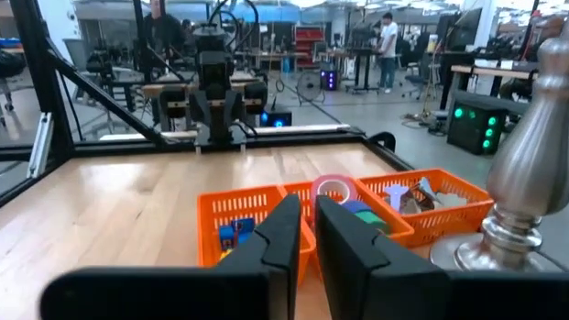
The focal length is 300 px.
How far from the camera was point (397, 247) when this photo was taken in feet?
0.223

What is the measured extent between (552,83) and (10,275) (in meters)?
0.563

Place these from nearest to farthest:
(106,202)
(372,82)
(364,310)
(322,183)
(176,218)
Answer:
(364,310)
(322,183)
(176,218)
(106,202)
(372,82)

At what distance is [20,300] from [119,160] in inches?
16.18

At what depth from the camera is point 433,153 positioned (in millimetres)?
3154

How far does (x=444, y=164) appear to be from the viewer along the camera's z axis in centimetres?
285.7

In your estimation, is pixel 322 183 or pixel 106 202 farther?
pixel 106 202

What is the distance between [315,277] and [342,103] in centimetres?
460.6

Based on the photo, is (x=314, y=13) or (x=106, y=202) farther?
(x=314, y=13)

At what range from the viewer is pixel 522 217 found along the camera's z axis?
0.259 m

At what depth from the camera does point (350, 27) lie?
445.6 centimetres

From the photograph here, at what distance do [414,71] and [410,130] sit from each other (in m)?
1.657

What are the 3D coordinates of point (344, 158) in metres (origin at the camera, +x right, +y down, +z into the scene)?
(0.135, -0.004, 0.679)

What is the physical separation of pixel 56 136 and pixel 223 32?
1.492 feet

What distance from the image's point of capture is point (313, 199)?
1.311 feet

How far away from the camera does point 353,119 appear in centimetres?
403.4

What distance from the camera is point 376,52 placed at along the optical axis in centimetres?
447.7

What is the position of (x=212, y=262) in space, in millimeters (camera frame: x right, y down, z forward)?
(-81, 115, 333)

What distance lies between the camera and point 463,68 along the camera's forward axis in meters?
3.359

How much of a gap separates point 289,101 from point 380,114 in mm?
1337

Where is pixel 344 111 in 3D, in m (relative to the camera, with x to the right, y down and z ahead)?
(0.903, -0.727, 4.456)

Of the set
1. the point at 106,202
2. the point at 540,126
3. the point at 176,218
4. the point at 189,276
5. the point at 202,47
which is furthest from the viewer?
the point at 202,47

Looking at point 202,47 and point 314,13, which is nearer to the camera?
point 202,47
